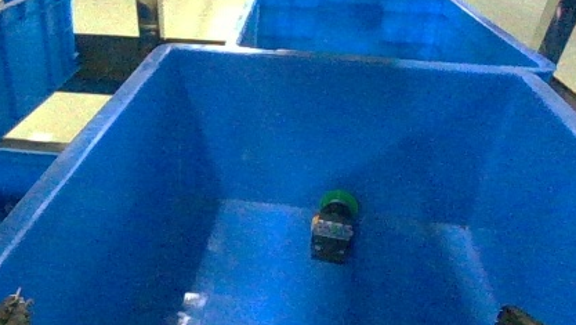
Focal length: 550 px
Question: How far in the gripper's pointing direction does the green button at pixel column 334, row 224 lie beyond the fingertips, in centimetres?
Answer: 37.4 centimetres

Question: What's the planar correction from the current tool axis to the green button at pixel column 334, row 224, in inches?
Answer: Right: 4.3 inches, then down: 8.8 inches

